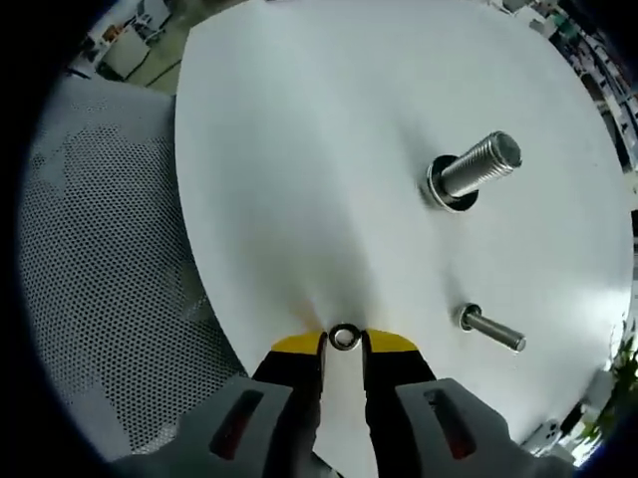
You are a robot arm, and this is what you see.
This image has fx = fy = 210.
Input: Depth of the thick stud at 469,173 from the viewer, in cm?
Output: 8.2 centimeters
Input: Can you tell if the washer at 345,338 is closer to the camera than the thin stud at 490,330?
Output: nope
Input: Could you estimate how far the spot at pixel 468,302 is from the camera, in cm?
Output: 12.3 centimeters
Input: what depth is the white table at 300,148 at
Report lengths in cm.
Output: 12.8 centimeters
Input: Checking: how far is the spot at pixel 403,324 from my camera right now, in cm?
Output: 12.3 centimeters
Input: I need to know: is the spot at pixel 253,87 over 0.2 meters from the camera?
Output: nope
